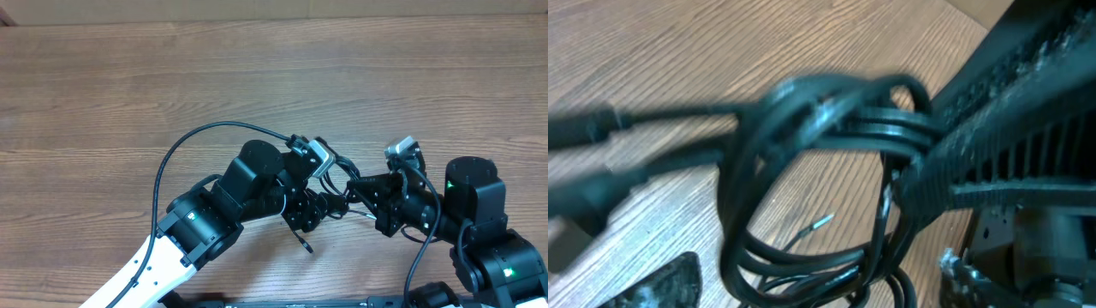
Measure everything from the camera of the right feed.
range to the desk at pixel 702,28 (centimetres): 47.7
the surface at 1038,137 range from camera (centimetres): 8.9
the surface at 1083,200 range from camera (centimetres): 9.9
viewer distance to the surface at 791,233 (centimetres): 37.3
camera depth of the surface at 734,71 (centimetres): 45.8
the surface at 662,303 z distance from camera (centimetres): 7.7
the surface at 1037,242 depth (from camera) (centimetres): 28.3
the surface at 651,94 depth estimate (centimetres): 40.3
